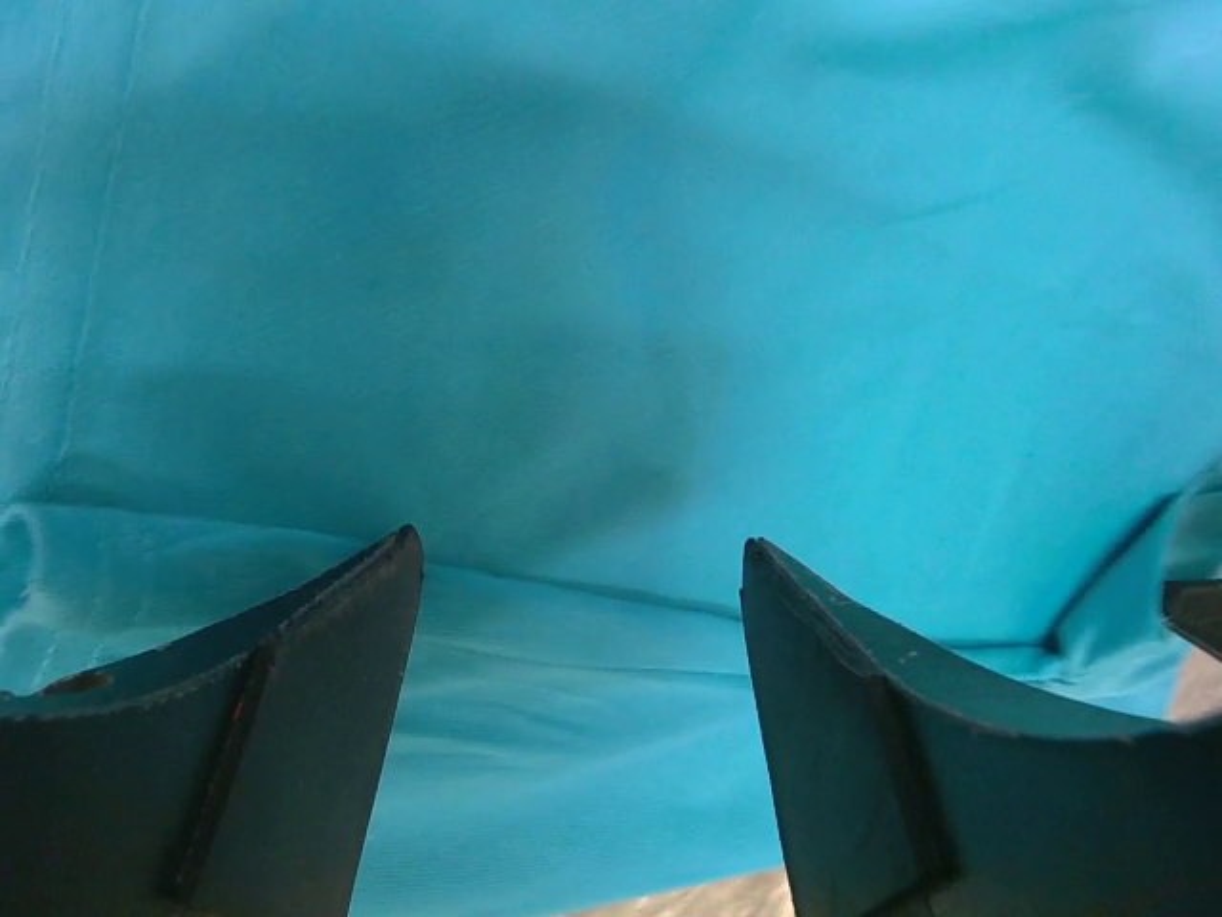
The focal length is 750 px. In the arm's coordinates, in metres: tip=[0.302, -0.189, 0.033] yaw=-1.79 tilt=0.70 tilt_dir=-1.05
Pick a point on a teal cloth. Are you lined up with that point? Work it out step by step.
Teal cloth: pixel (600, 291)
Going straight down, the gripper lands at: (539, 514)
Error right in the picture ≈ 0.015 m
Error up in the picture ≈ 0.047 m
Picture right, in the arm's axes = (cos(yaw), sin(yaw)) = (cos(-1.79), sin(-1.79)) = (-0.217, -0.976)
Picture up, in the arm's axes = (-sin(yaw), cos(yaw)) = (0.976, -0.217)
Move = error right * picture right + error up * picture up = 0.015 * (-0.217, -0.976) + 0.047 * (0.976, -0.217) = (0.043, -0.025) m
Goal = tip + move = (0.302, -0.189) + (0.043, -0.025) = (0.345, -0.214) m
Distance to move = sqrt(0.043^2 + (-0.025)^2) = 0.050 m
Lined up (within 0.02 m)? 0.050 >= 0.02, so no
